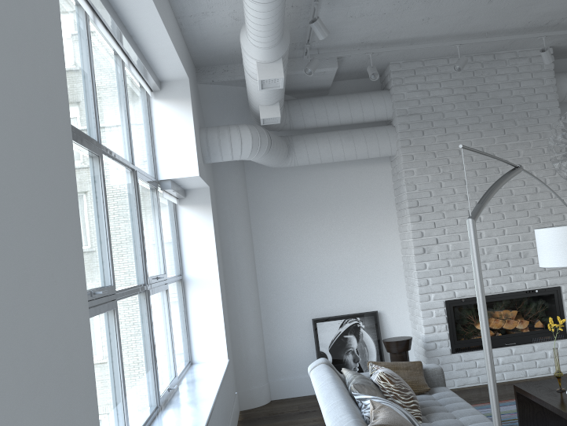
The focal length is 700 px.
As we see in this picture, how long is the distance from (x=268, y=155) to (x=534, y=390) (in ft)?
9.85

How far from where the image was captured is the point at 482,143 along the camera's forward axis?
22.2ft

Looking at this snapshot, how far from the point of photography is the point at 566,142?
432 cm

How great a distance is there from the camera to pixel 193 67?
608cm

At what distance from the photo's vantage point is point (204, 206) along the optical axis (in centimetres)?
638

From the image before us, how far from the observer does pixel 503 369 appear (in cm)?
664

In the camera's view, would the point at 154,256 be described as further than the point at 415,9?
Yes

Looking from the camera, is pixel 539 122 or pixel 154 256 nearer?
pixel 539 122

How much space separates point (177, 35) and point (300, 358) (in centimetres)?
369

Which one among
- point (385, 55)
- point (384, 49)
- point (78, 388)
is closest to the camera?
point (78, 388)

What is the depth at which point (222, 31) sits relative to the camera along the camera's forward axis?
5.34 m

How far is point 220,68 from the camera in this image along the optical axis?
6295 millimetres

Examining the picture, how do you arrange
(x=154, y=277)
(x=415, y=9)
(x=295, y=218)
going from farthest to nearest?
(x=295, y=218), (x=415, y=9), (x=154, y=277)

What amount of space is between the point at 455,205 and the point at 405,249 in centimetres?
70

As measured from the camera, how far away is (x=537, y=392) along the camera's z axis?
4.45 metres

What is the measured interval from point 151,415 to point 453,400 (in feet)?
6.31

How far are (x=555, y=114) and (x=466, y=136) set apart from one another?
94cm

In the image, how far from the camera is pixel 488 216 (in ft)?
22.1

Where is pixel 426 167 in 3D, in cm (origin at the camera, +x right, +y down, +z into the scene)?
(140, -45, 675)

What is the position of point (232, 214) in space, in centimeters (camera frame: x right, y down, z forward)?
(-51, 1, 702)

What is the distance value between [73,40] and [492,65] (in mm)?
18651

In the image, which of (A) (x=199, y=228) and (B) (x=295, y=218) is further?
(B) (x=295, y=218)

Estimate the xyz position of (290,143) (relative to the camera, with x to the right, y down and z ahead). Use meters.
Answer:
(0.07, -0.68, 6.84)
